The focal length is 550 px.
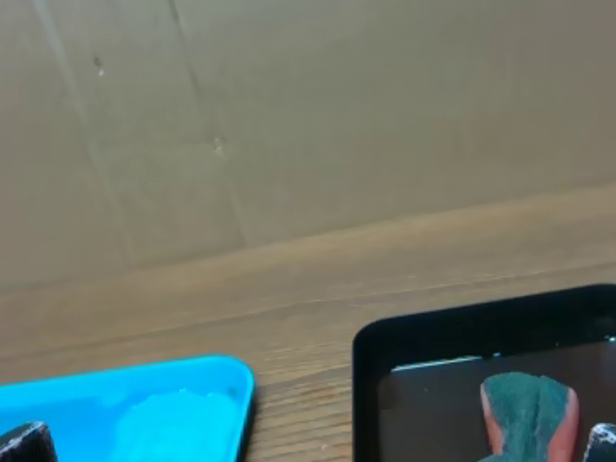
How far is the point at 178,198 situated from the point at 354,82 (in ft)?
0.794

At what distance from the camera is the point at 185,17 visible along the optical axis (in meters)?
0.567

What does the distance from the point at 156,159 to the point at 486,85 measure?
36.7cm

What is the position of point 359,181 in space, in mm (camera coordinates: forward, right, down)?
(616, 58, -54)

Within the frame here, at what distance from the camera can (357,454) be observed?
29.0 centimetres

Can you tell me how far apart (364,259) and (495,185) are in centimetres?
17.5

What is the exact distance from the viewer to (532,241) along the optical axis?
0.511 meters

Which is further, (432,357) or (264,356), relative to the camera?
(264,356)

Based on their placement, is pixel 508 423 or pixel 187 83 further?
pixel 187 83

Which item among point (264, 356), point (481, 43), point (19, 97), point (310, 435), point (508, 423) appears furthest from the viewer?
point (19, 97)

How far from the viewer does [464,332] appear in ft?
1.202

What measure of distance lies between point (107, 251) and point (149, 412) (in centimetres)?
32.4

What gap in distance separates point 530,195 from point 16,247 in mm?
622

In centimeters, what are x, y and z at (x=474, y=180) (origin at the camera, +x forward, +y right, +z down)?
(60.3, 18.3, -5.5)

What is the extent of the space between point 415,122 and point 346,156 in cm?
8.2

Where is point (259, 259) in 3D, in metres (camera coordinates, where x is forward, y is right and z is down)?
(0.614, -0.054, 0.033)

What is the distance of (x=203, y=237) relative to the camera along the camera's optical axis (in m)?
0.663

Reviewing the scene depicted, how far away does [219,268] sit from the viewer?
2.036 feet

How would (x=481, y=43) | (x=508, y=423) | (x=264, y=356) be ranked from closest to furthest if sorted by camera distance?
(x=508, y=423), (x=264, y=356), (x=481, y=43)

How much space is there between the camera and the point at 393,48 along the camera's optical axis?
0.558 meters

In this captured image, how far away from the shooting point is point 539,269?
0.462m

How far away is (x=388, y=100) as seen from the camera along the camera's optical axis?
0.579 m
